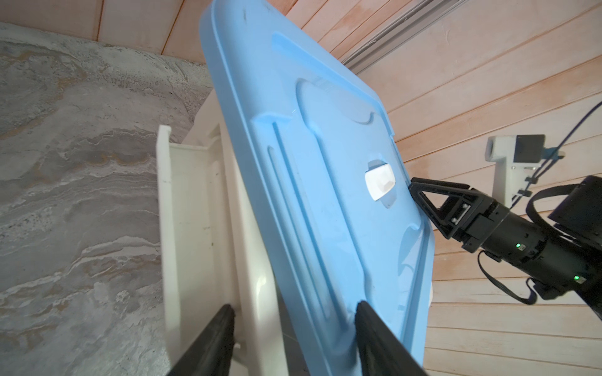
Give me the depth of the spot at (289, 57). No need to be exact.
14cm
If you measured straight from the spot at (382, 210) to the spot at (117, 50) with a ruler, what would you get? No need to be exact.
32cm
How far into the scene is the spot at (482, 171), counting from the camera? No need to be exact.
48cm
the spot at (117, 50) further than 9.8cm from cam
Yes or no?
Yes
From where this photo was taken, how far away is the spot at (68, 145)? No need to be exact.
18cm
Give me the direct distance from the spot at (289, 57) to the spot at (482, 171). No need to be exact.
55cm
